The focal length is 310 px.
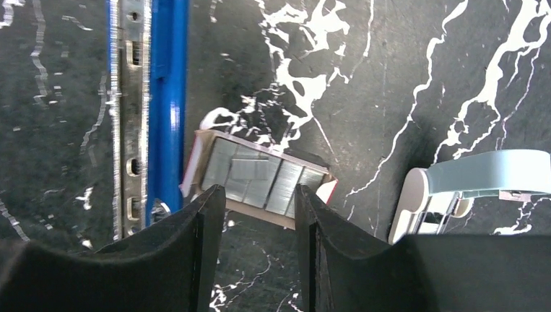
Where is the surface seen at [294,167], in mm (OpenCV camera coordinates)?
(11, 7, 179)

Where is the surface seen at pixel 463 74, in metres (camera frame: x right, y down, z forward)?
(0.101, -0.044, 0.167)

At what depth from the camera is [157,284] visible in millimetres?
62

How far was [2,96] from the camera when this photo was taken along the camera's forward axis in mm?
171

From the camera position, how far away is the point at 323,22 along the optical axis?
6.22 inches

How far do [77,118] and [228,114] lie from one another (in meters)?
0.09

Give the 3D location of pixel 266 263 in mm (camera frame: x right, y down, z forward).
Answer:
(-6, 72, 212)

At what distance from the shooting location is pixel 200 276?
98mm

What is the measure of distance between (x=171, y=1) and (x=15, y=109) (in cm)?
11.1

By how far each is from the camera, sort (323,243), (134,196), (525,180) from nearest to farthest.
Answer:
(323,243) → (525,180) → (134,196)

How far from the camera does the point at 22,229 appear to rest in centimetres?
20.2

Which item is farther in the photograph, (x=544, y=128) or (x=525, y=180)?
(x=544, y=128)

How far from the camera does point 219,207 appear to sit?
0.446 feet

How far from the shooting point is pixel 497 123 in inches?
6.97

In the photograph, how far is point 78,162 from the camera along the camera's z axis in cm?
18.5

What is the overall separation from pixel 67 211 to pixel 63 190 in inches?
0.59

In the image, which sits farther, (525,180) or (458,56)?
(458,56)

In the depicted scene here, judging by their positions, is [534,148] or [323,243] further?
[534,148]

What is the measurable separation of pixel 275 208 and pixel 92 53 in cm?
13.2

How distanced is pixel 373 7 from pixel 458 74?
0.06m

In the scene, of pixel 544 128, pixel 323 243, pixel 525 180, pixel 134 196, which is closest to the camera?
pixel 323 243

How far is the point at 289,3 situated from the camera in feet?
0.51
